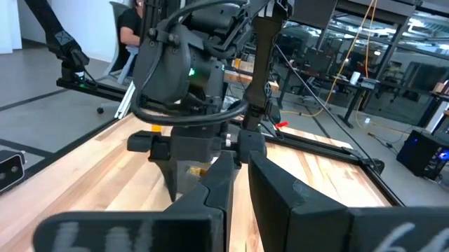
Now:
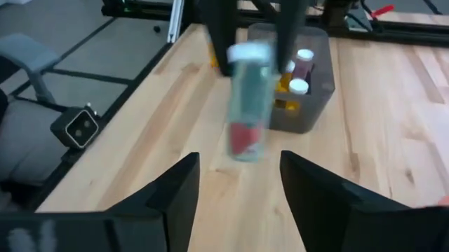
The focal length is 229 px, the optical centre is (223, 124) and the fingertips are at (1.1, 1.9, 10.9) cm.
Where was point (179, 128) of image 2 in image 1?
[110, 187]
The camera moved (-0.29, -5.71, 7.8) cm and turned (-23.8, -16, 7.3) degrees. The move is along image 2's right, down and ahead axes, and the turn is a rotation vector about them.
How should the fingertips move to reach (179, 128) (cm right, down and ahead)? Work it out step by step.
Same point in image 1: (110, 187)
Lens distortion: small
Corrected for the turn = (110, 187) rotated by (23.8, 16, -7.3) degrees = (186, 97)
Parallax in y = 97 − 128 = -31 px
Pixels from centre = 97 − 124 = -27 px
Depth = (focal length × move down − pixels from centre × move ahead) / parallax = (229 × (-5.71) − (-27) × 7.8) / (-31) = (-1307.59 − (-210.6)) / (-31) = -1096.99 / (-31) = 35.4 cm
Right of the camera = (x − centre x) × depth / focal length = (179 − 223) × 35.4 / 229 = -6.8 cm
Down from the camera = (y − centre y) × depth / focal length = (128 − 124) × 35.4 / 229 = 0.6 cm
Offset = (right, down, depth) − fingertips = (-6.8, 0.6, 35.4) − (1.1, 1.9, 10.9) = (-7.9, -1.3, 24.5) cm
Is that point where the fingertips would close? no
